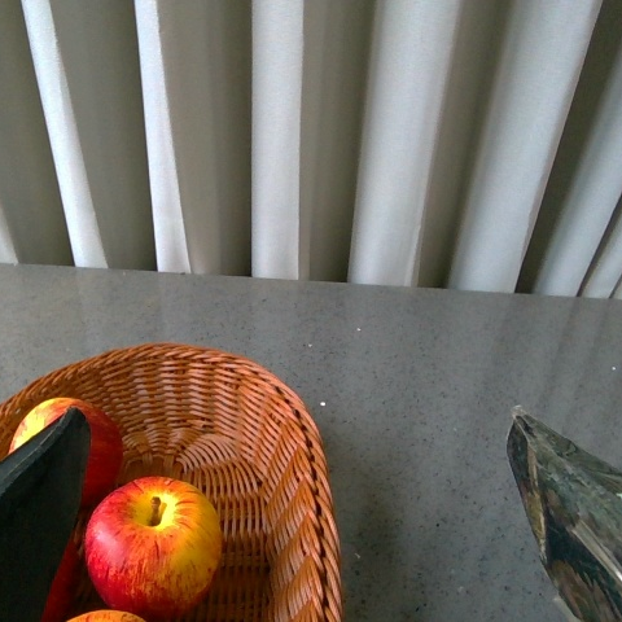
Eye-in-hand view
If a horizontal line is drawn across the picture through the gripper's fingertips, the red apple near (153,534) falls below it.
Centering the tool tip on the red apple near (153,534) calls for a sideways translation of 5.5 cm to the left.
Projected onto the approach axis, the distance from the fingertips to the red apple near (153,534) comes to 9.4 cm.
